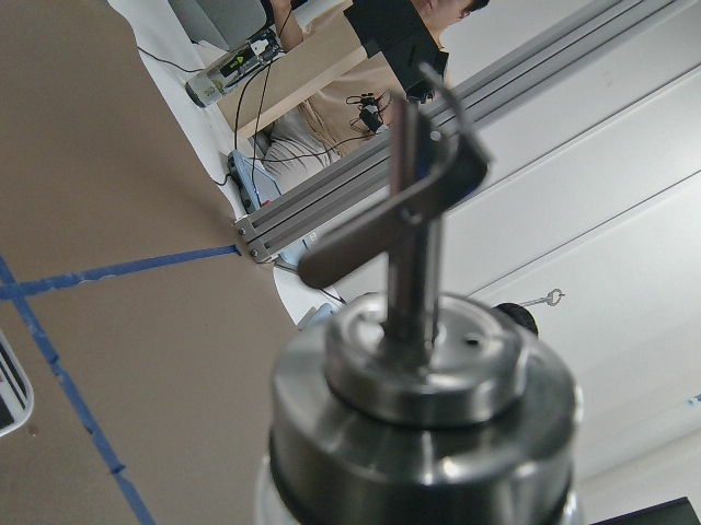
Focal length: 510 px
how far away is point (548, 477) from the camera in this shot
Roughly 13.0 cm.

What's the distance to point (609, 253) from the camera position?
Roughly 243.4 cm.

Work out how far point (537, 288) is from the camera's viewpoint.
Roughly 250.5 cm.

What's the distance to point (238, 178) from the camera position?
Roughly 110.8 cm.

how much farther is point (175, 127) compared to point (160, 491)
Roughly 35.8 cm.

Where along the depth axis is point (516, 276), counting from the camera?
Roughly 251.6 cm.

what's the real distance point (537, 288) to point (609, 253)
Roughly 37.2 cm.

